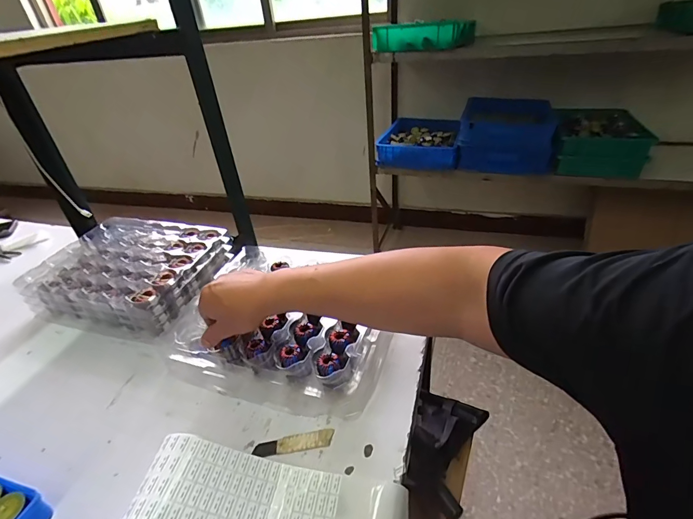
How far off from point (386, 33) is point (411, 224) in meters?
1.165

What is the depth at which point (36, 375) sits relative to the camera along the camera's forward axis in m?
0.592

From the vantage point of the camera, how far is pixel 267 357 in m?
0.513

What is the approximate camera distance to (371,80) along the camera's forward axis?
1490 mm

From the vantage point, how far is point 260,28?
6.399 ft

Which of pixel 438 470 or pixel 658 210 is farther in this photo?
pixel 658 210

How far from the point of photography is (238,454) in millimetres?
429

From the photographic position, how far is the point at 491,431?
120.9cm

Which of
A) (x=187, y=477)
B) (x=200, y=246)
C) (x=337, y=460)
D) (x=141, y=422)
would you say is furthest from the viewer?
(x=200, y=246)

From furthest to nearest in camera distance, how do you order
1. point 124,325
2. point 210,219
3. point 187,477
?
point 210,219
point 124,325
point 187,477

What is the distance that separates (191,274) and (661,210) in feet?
5.242

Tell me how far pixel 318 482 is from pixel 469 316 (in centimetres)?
24.9

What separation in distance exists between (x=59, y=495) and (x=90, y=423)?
92mm

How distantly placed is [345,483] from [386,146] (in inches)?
53.53

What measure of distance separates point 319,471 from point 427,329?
203mm

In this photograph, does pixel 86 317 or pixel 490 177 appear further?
pixel 490 177

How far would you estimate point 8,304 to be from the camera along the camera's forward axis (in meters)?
0.753

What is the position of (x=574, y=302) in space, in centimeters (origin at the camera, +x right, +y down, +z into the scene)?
(17.0, 3.2, 28.2)

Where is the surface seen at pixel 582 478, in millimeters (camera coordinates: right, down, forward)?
(668, 621, 1075)

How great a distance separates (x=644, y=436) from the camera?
249 millimetres

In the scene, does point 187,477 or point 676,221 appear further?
point 676,221

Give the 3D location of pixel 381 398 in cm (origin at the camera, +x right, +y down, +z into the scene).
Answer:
(4.6, 18.3, 50.0)

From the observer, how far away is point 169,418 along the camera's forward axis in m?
0.511
